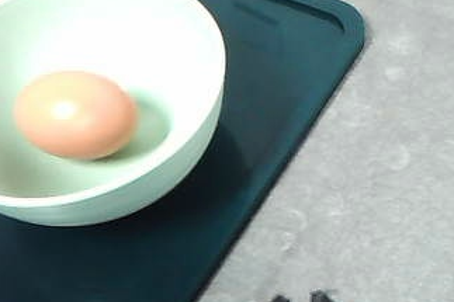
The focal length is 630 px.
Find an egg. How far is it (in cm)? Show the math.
Pixel: (73, 115)
Edges: (15, 106), (136, 123)
Size in the image = sqrt((136 - 15)**2 + (123 - 106)**2) = 122 px
True size ~ 5.4 cm
Distance = focal length * true size / size in the image = 630 * 5.4 / 122 = 27.9 cm
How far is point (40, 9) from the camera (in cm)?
31.0
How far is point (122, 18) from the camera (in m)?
0.318
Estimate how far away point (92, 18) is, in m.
0.318
